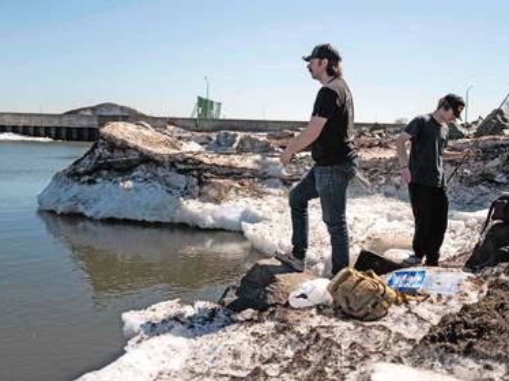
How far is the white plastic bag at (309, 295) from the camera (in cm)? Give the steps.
Edge pixels: (287, 302), (331, 296)
Physical size ≈ 34.7 cm
Size in the image = sqrt((331 - 287)^2 + (302 - 296)^2) = 44 px
Focal length ≈ 580 px
Distance from the camera = focal length * physical size / size in the image = 580 * 34.7 / 44 = 457.4 cm
